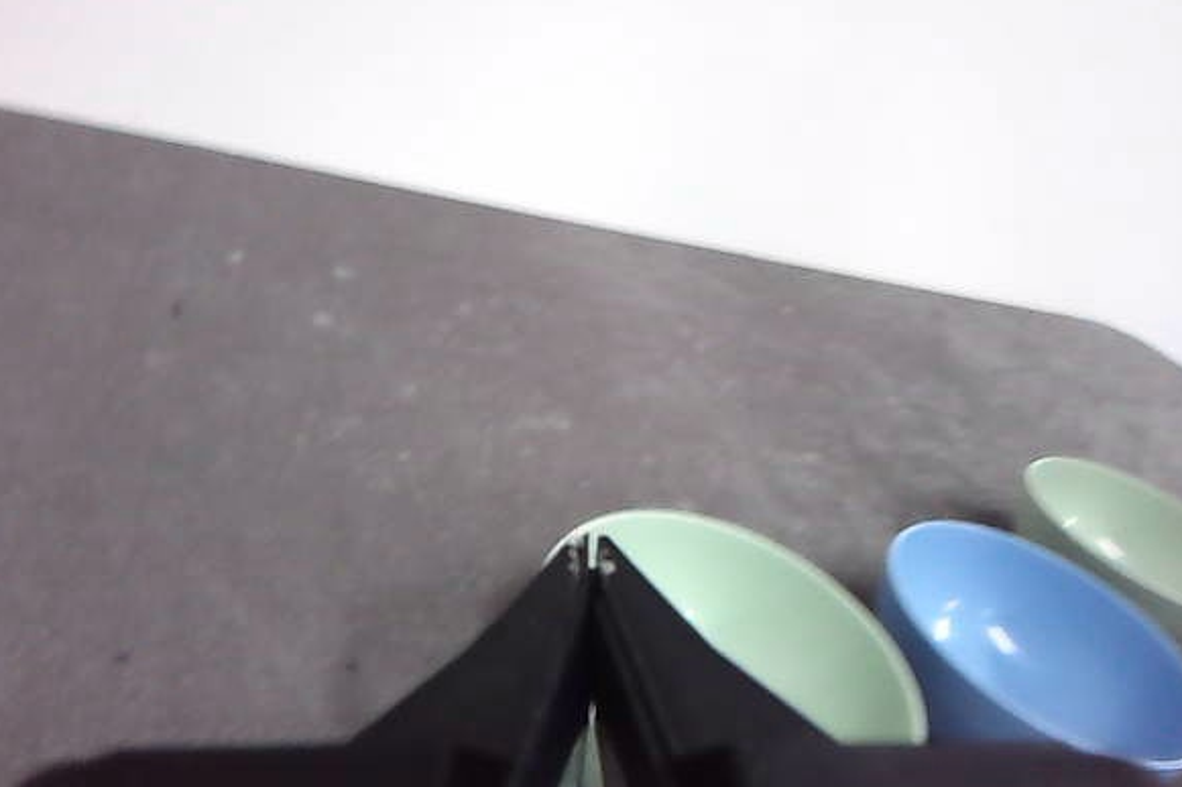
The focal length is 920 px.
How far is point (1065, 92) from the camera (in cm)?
92.7
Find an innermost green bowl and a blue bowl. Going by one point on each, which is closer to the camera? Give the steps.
Innermost green bowl: pixel (770, 613), depth ≈ 37.6 cm
Blue bowl: pixel (1024, 649), depth ≈ 44.6 cm
Depths: 37.6 < 44.6
Closer: innermost green bowl
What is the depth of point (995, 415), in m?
0.764
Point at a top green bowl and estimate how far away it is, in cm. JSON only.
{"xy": [1124, 527], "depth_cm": 57.9}
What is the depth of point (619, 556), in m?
0.122
